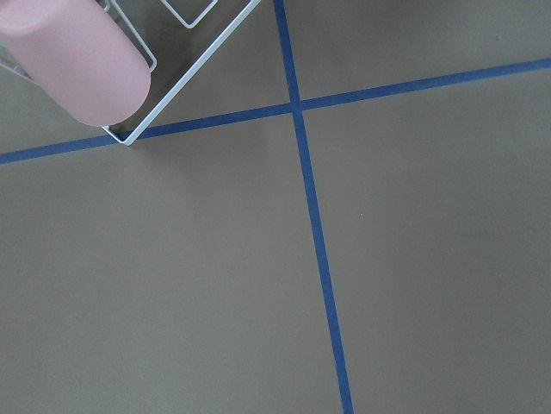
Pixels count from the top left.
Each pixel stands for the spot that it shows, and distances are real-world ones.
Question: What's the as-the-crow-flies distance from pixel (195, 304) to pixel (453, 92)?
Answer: 0.329m

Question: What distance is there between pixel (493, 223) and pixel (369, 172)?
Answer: 0.131m

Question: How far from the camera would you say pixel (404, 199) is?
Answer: 0.393m

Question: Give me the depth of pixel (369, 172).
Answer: 0.394m

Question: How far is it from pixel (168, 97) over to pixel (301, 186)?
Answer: 0.156m

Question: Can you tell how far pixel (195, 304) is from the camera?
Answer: 0.397m

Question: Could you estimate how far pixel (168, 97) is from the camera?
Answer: 0.389m

